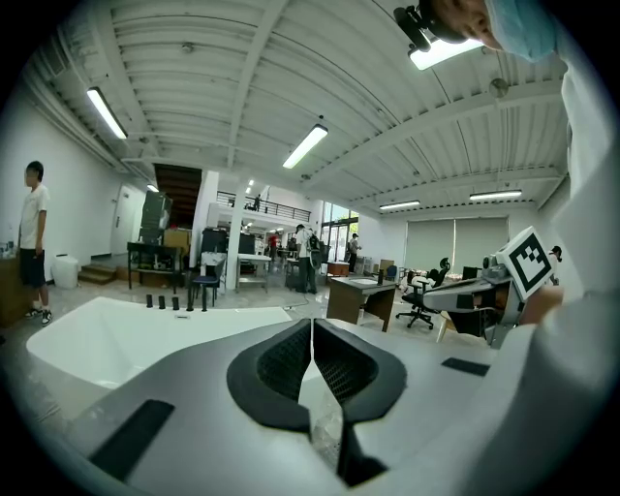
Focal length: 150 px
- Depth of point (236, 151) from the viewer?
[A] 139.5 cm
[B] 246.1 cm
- B
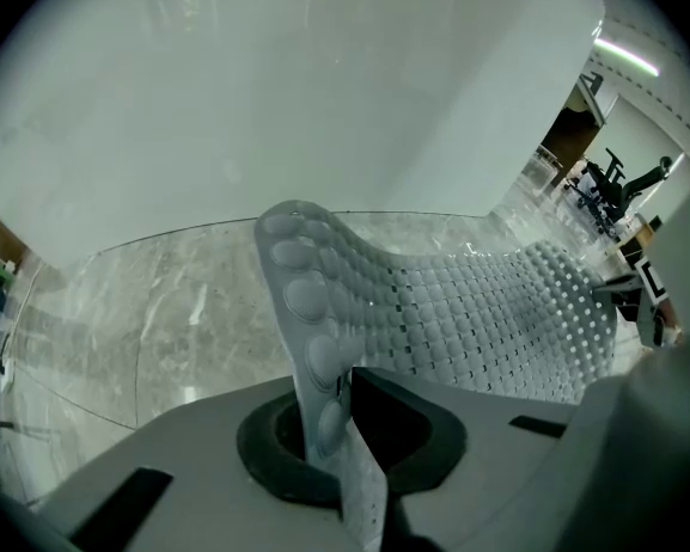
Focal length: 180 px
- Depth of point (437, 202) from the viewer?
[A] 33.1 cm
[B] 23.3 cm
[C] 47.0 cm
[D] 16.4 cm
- A
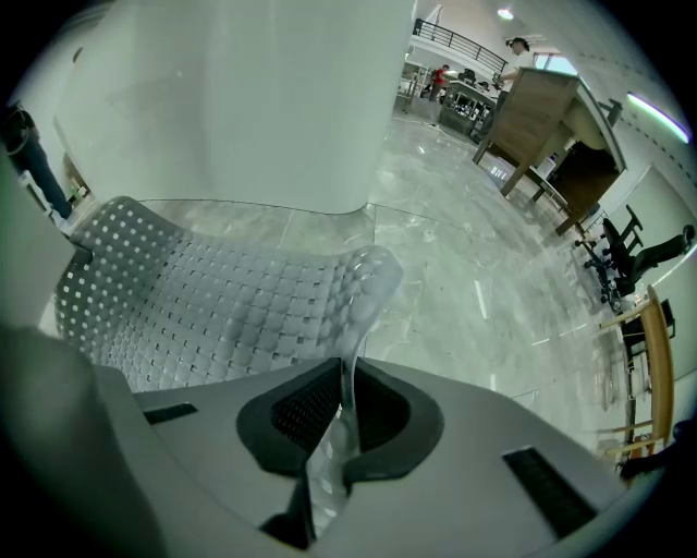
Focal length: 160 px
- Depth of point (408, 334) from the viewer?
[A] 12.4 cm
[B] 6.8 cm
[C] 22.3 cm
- C
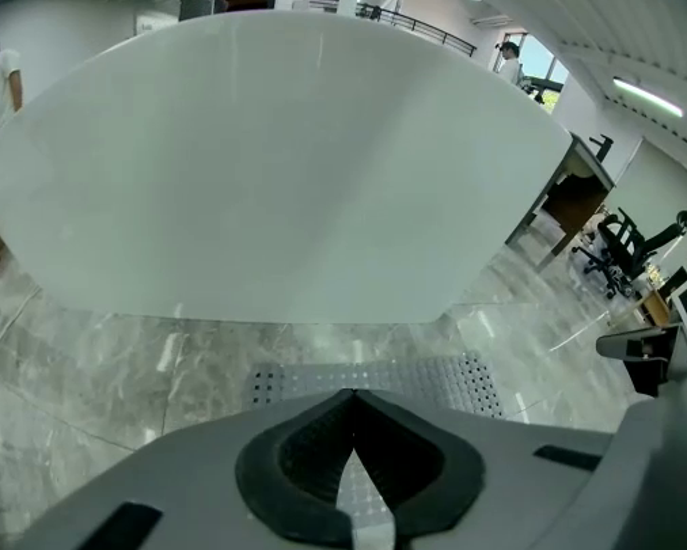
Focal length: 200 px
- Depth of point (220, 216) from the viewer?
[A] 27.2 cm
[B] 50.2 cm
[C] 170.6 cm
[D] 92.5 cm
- A
